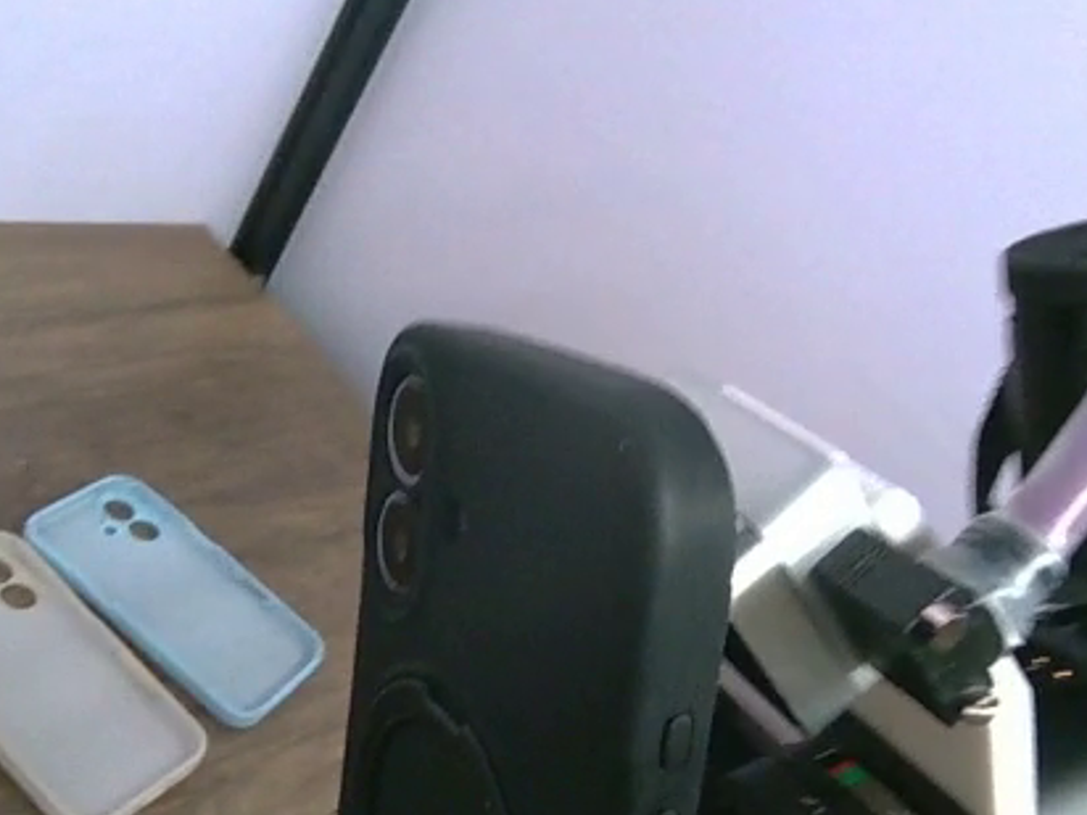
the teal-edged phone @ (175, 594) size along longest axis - 15 cm
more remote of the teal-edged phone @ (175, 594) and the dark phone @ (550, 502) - the teal-edged phone
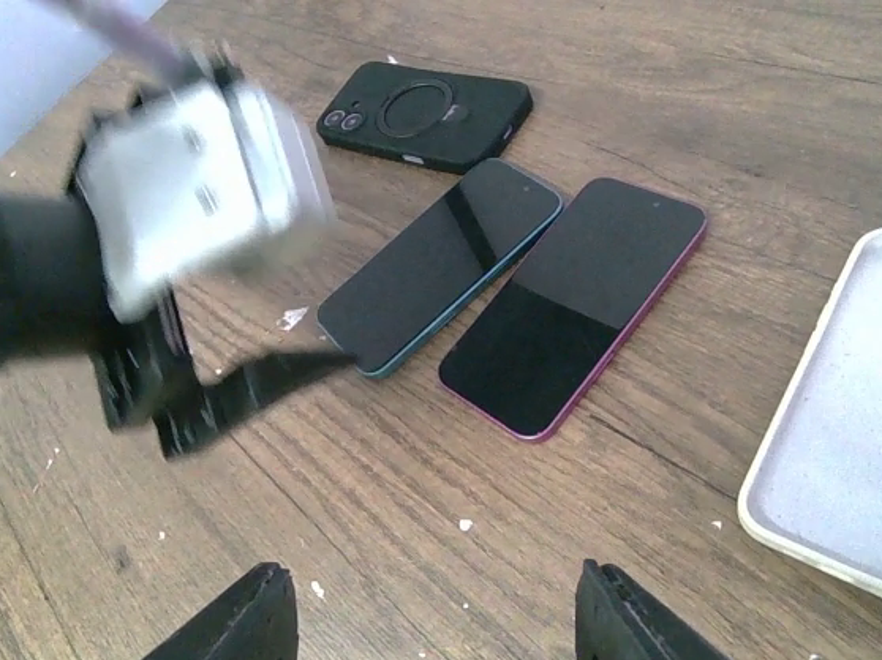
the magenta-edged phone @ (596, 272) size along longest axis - 15 cm
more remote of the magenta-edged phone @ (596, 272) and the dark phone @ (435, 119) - the dark phone
